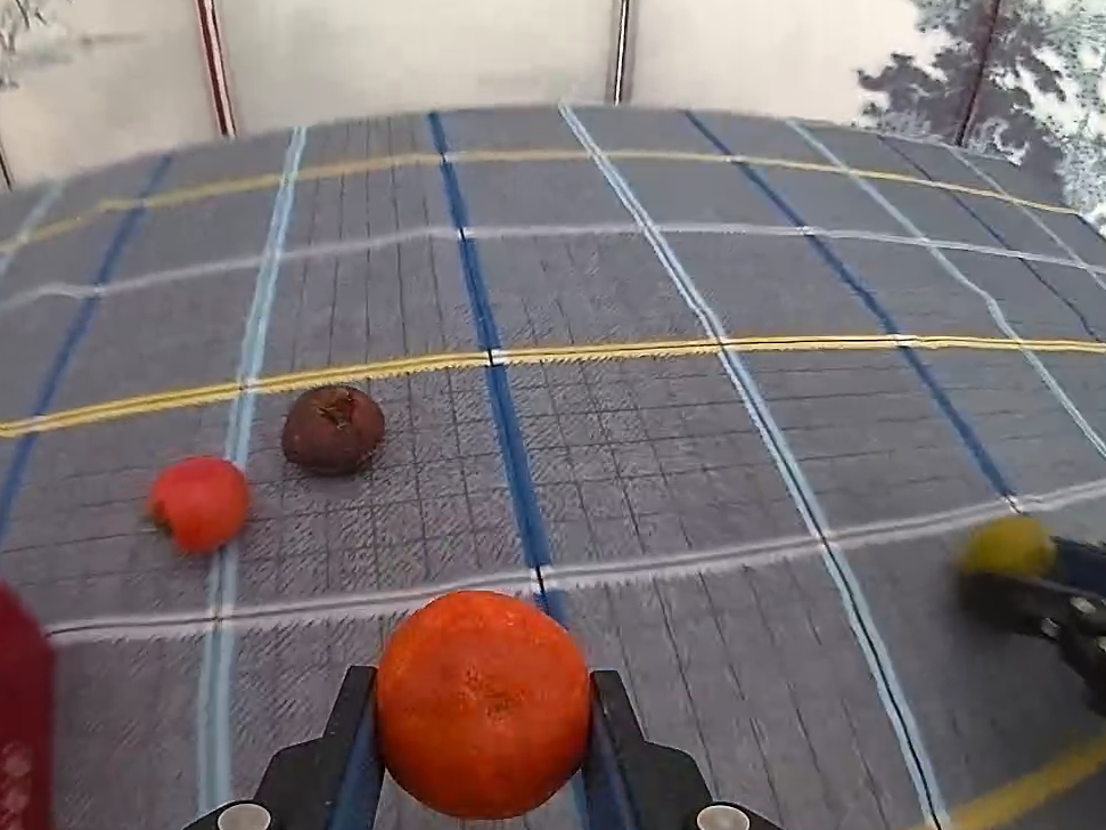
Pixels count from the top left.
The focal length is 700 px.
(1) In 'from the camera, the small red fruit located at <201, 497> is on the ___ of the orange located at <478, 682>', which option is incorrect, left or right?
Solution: right
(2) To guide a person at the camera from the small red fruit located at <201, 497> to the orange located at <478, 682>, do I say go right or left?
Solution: right
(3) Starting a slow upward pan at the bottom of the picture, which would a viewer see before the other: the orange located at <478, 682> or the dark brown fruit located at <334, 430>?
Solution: the orange
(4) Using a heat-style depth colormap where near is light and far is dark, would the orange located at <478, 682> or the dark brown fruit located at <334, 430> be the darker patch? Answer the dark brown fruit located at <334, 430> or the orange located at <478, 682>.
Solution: the dark brown fruit
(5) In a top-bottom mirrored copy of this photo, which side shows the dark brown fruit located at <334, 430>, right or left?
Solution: left
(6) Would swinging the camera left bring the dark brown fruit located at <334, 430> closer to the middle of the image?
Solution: yes
